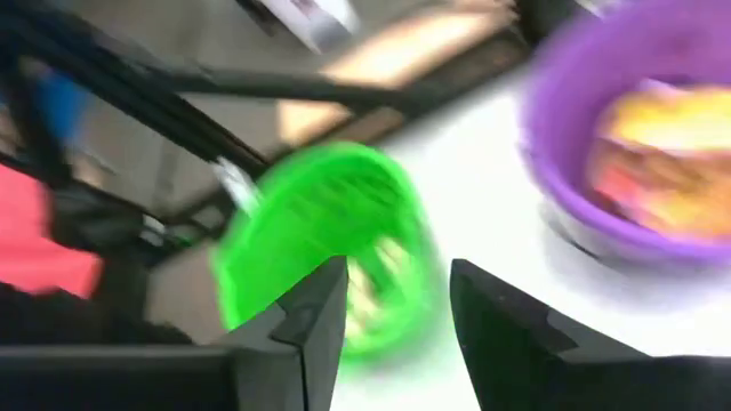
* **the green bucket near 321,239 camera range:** 356 mm.
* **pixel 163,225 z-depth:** 563 mm.
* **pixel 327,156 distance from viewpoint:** 313 mm.
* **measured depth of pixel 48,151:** 428 mm.
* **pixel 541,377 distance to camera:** 61 mm.
